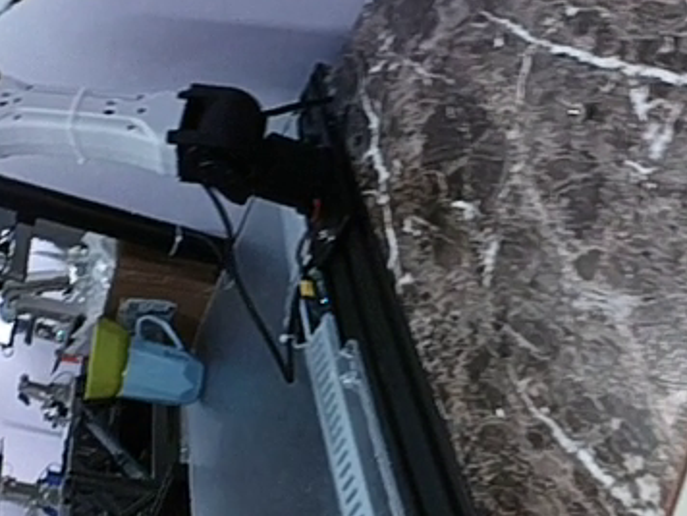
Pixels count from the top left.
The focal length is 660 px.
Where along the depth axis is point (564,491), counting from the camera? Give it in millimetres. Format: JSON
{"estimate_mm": 268}
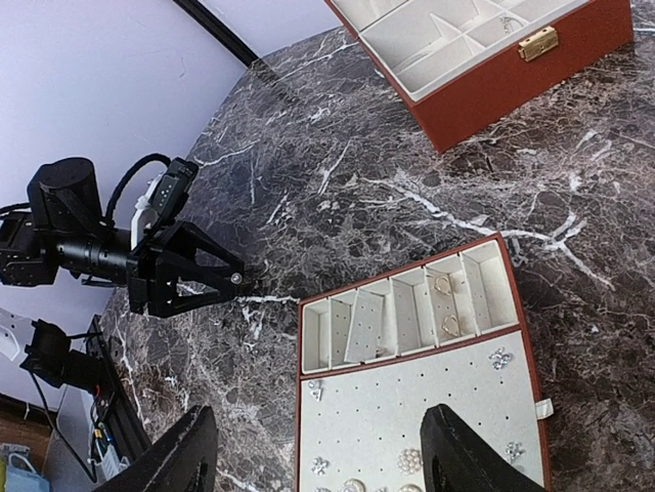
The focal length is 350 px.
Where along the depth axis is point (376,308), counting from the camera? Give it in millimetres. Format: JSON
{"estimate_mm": 238}
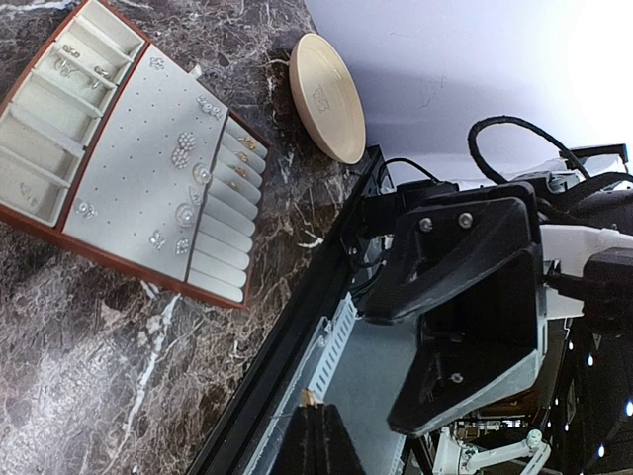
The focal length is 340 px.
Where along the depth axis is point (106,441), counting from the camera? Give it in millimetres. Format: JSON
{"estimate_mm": 160}
